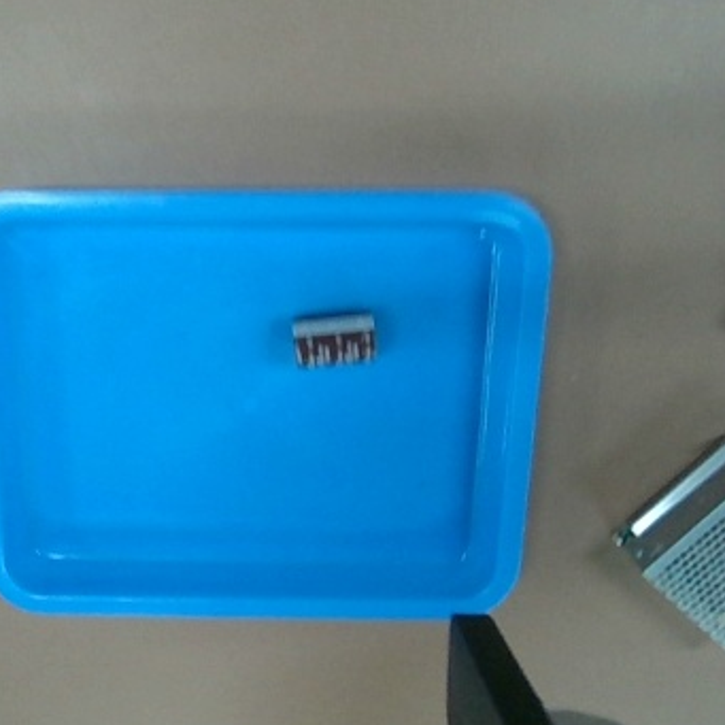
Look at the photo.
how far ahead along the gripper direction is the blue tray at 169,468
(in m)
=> Looking down the gripper's axis, the fingertips are behind the blue tray at 169,468 by 0.358 meters.
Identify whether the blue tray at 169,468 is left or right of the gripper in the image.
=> To grasp the blue tray at 169,468, the jaws have to slide left.
